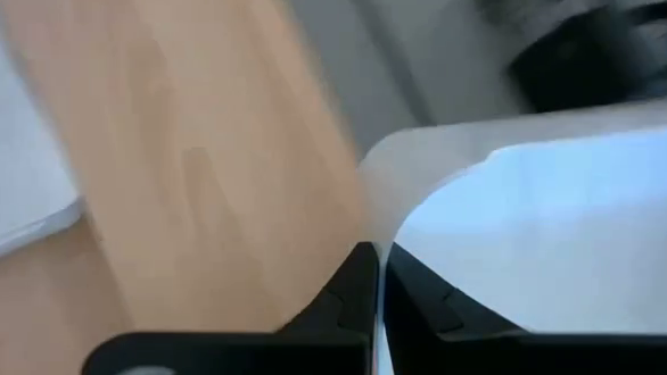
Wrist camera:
Input: depth of the point at 151,127
[centimetres] Answer in JSON.
Output: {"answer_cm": 24.1}
Input: Quick one: depth of the point at 59,299 (centimetres)? Answer in JSON.
Output: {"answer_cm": 31.5}
Input: i need the depth for the point at 66,330
[centimetres] Answer in JSON.
Output: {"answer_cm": 31.1}
Input: Say whether the point at 217,226 is located less than 19 cm from the camera that shot this. Answer in JSON.
Output: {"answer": false}
Input: Estimate the distance between the camera and the point at 77,88. [centimetres] Answer in JSON.
Output: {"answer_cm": 22.8}
Input: The point at 59,299 to the point at 77,88, how far (centimetres)? Answer in JSON.
Output: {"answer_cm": 19.5}
